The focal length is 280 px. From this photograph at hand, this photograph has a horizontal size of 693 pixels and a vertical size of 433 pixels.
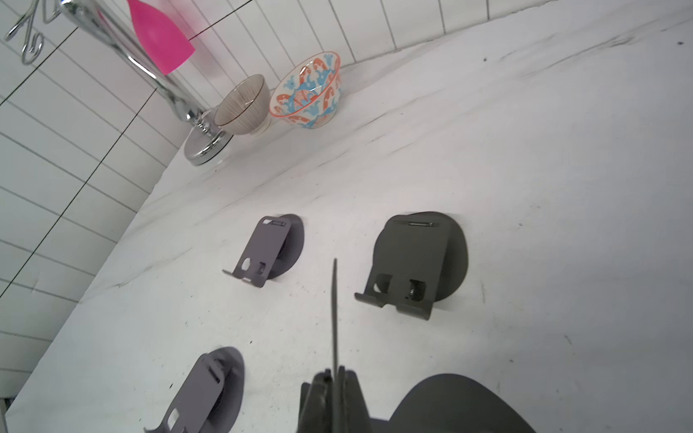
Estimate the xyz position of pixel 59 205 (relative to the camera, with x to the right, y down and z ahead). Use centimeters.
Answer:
(-61.1, -2.1, 56.8)

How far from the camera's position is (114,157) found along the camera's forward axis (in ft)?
2.122

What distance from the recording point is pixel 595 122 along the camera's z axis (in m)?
0.243

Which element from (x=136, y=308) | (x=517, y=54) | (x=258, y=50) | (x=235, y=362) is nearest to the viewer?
(x=235, y=362)

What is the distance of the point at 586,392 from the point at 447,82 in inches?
12.21

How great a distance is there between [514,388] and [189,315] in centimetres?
36.0

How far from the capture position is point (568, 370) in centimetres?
17.0

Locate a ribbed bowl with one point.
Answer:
(243, 104)

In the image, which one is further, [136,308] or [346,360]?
[136,308]

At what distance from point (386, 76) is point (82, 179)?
678 mm

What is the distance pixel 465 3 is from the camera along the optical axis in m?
0.402

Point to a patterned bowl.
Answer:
[307, 91]

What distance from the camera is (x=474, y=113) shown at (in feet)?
1.010

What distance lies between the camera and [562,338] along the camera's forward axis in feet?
0.587

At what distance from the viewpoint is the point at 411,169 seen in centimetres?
30.8

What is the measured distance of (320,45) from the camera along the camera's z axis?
520 mm

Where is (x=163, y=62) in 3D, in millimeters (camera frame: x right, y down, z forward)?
(-364, -285, 553)

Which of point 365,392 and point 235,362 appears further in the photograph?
point 235,362

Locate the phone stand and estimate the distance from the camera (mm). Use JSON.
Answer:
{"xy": [456, 416], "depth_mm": 142}

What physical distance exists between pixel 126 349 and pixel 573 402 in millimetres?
504
